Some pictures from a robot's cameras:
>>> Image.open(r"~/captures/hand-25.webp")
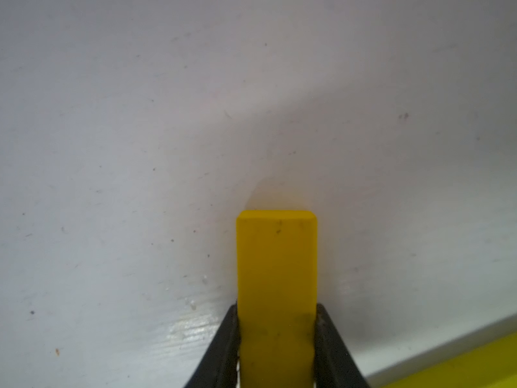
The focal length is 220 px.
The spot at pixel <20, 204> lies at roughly 9.5 centimetres from the camera.
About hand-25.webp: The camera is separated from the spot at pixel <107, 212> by 9.3 centimetres.
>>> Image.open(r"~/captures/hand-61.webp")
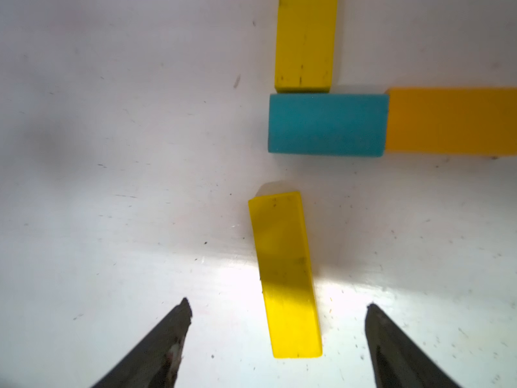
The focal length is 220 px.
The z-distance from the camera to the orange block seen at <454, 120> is 9.9 centimetres.
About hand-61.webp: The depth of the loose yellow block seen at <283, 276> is 12.4 centimetres.
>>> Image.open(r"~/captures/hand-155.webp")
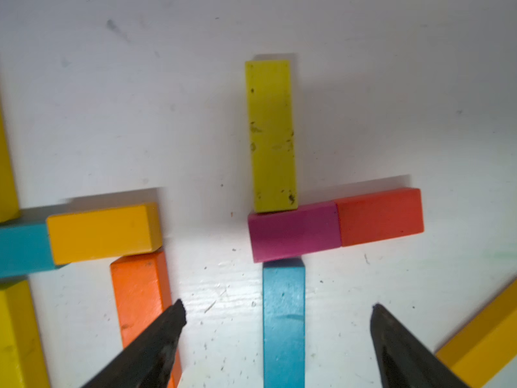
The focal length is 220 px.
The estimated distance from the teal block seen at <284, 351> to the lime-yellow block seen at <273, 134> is 13.6 centimetres.
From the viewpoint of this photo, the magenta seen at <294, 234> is 14.2 centimetres away.
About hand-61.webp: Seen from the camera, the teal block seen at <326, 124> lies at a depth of 11.0 centimetres.
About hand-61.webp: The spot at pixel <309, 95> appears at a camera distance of 11.1 centimetres.
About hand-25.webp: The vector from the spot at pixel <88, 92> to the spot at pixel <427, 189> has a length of 13.9 centimetres.
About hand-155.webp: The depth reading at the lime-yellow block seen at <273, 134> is 13.6 centimetres.
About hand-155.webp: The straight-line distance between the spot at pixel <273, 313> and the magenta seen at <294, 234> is 5.2 centimetres.
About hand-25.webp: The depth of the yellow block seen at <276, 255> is 7.7 centimetres.
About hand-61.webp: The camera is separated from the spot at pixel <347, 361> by 13.7 centimetres.
